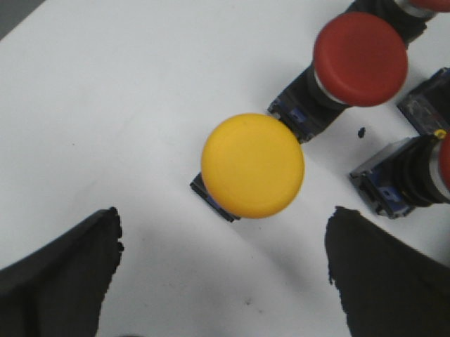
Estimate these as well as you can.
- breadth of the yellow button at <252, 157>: 38 millimetres
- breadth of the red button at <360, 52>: 38 millimetres
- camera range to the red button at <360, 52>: 137 millimetres
